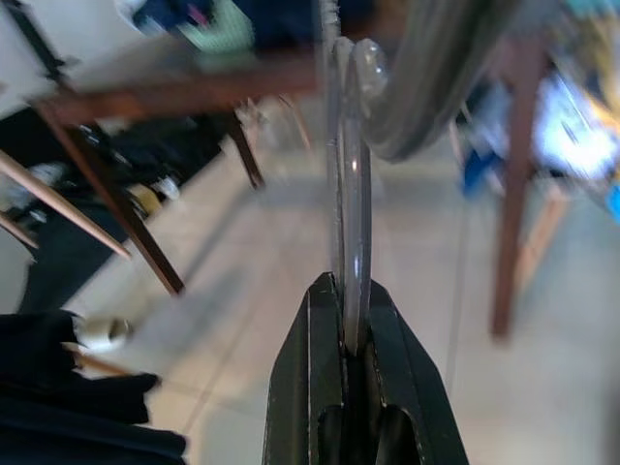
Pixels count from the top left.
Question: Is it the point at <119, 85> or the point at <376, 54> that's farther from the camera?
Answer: That's the point at <119, 85>.

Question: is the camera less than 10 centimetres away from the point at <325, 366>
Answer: yes

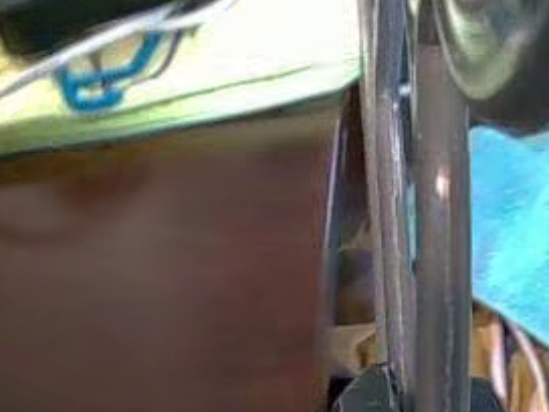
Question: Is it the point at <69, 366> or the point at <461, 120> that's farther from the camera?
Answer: That's the point at <69, 366>.

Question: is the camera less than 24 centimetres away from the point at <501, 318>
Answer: no

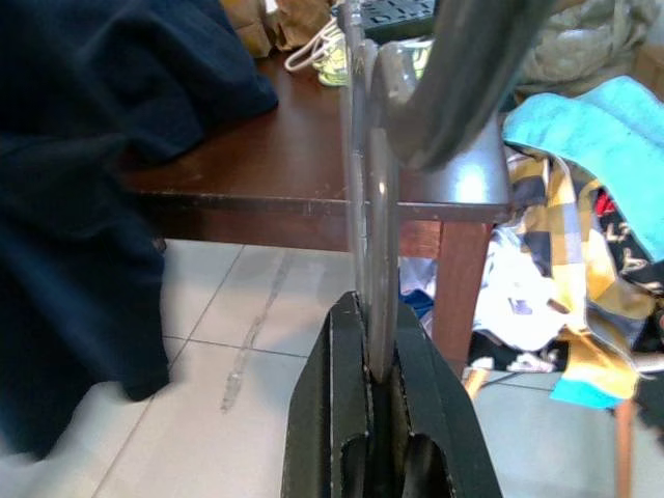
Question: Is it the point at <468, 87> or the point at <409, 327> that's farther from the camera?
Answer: That's the point at <409, 327>.

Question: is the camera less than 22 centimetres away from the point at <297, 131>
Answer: no

